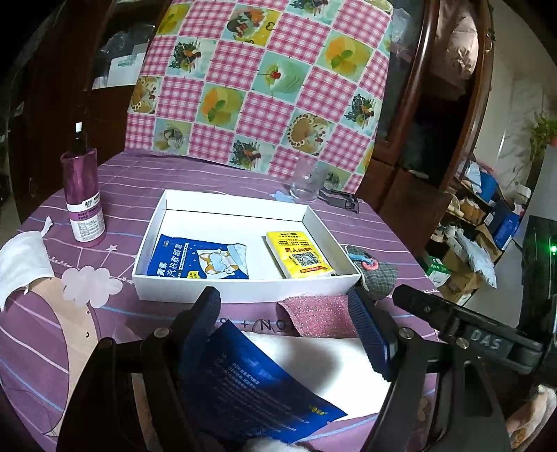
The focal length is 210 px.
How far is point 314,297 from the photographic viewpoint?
25.4cm

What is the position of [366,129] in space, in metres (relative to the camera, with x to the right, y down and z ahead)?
(0.237, -0.297, 0.526)

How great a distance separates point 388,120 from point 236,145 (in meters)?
0.49

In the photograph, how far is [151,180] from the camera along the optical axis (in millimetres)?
417

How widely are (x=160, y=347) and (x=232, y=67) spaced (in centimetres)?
57.7

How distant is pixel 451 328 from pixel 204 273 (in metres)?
0.24

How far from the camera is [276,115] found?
497 mm

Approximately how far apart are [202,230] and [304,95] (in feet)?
1.35

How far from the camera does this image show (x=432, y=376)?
0.18 m

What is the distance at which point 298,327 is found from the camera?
19.2 centimetres

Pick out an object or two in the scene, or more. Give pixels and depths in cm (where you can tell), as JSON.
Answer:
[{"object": "pink checked cover", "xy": [261, 87], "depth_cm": 44.4}, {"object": "white lid", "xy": [331, 365], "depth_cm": 13.1}, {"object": "white box", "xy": [240, 290], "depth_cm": 21.3}, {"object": "clear glass", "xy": [308, 184]}, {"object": "purple spray bottle", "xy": [84, 198]}, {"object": "yellow tissue pack", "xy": [299, 254], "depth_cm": 30.1}]

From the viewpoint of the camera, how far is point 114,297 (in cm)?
17.2

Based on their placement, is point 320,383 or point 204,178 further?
point 204,178

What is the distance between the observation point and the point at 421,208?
74.7cm

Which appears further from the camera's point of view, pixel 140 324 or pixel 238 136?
pixel 238 136

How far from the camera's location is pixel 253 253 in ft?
1.00

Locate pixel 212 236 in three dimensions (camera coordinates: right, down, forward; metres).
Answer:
(-0.107, 0.005, 0.310)

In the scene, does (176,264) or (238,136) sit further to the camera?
(238,136)
